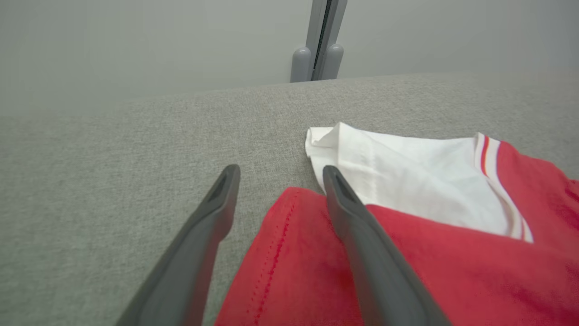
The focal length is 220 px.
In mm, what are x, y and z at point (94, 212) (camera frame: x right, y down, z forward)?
(-115, 33, 126)

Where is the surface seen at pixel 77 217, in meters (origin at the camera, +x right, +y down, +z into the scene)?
(-0.124, 0.036, 0.123)

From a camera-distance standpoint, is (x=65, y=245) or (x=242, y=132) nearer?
(x=65, y=245)

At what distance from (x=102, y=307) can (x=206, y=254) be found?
0.08m

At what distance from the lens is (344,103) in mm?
201

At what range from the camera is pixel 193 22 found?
1.255 ft

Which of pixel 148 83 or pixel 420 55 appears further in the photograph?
pixel 420 55

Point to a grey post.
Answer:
(325, 41)

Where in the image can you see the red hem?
(276, 253)

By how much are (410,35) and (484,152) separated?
44.3cm

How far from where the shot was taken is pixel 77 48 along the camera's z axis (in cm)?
36.3

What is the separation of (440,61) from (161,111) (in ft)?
2.13

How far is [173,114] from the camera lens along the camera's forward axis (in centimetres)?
18.3

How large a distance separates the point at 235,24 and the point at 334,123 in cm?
33.2

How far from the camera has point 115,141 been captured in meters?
0.16

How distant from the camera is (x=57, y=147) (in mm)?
156

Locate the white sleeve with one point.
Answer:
[407,172]

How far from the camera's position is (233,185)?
0.299ft

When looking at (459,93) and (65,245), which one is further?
(459,93)

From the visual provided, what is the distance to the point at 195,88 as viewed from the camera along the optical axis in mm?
488
